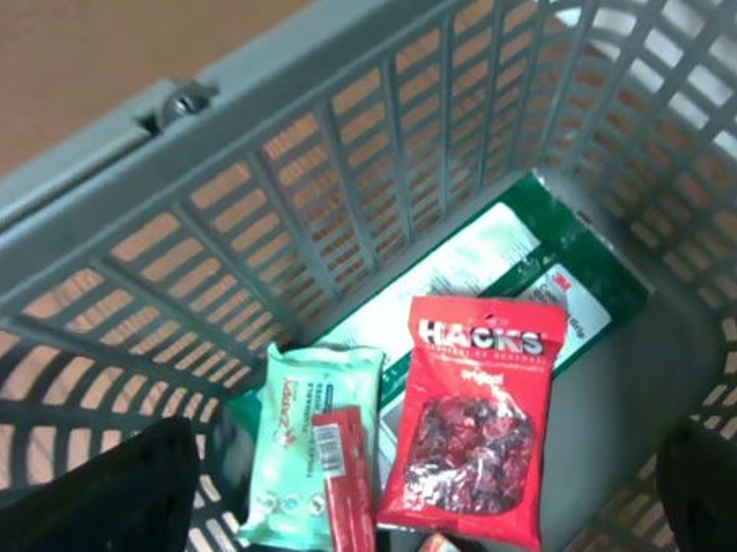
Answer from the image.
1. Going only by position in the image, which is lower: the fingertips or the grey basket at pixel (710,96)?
the fingertips
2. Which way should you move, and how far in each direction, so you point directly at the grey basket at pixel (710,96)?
right: 17 cm / up: 2 cm
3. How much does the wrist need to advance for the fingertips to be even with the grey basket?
approx. 24 cm
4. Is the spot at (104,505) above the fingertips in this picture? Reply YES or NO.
NO
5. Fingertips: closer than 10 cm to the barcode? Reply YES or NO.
NO
